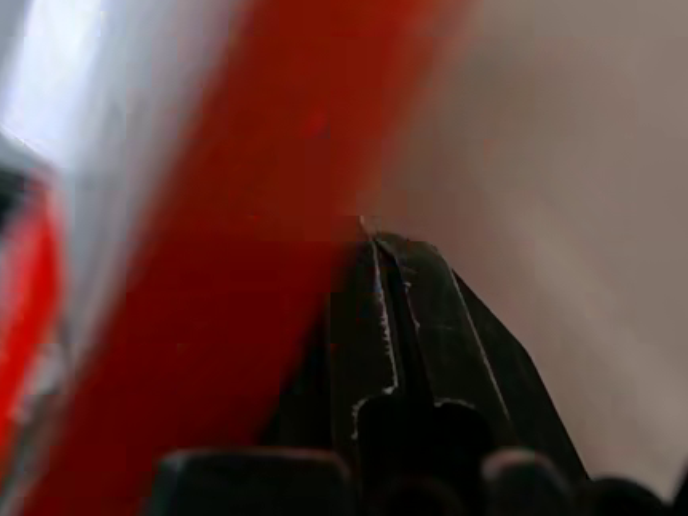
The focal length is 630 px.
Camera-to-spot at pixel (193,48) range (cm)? I'd estimate 6.8 centimeters.
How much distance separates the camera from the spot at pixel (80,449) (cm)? Close to 7.5 centimeters.
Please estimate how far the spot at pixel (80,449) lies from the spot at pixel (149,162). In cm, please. Just about 3.5 centimeters.
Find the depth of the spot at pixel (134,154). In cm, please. Roughly 8.8 centimeters from the viewpoint.
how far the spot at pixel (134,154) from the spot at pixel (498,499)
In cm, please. I get 6.4 centimeters.
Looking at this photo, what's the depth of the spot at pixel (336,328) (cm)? Maybe 7.7 centimeters.
